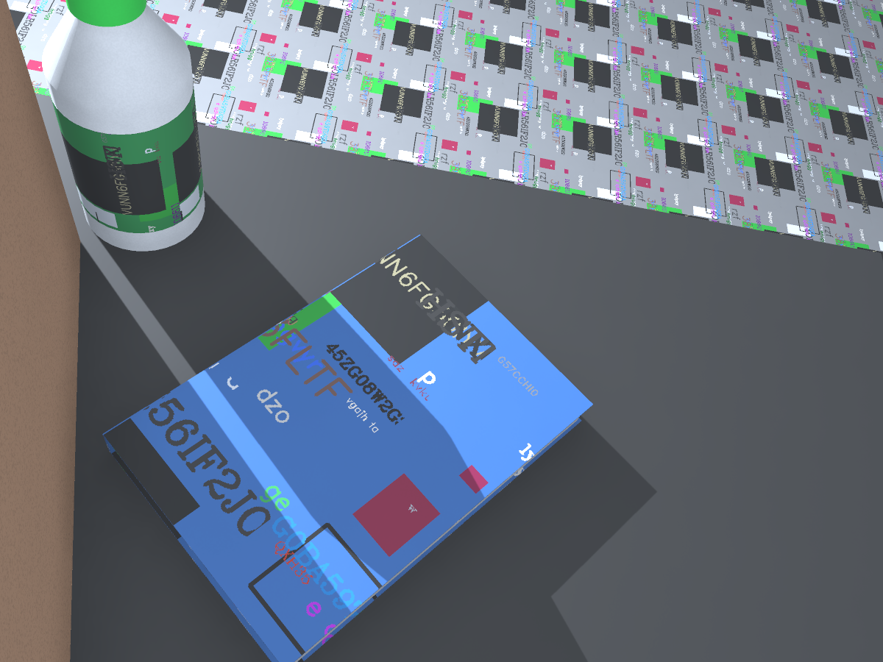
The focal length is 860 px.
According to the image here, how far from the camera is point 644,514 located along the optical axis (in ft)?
1.328

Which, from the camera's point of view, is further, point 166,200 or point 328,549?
point 166,200

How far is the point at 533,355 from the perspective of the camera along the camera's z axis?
417mm

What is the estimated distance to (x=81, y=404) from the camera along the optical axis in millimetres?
386

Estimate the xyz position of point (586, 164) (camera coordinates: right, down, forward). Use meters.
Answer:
(0.260, -0.299, 1.545)

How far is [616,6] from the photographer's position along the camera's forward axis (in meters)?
1.799

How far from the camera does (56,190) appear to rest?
0.376 meters

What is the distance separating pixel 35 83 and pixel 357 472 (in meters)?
1.319

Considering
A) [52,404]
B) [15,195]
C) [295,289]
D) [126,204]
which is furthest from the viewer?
[295,289]

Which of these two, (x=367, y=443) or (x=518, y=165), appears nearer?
(x=367, y=443)

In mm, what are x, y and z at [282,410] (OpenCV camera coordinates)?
(-70, 35, 380)

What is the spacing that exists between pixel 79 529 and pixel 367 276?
0.563ft

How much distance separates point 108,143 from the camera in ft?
1.203

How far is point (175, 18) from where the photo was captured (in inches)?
61.41

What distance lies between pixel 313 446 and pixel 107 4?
0.194m

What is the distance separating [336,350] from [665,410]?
6.67 inches

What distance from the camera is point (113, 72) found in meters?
0.345
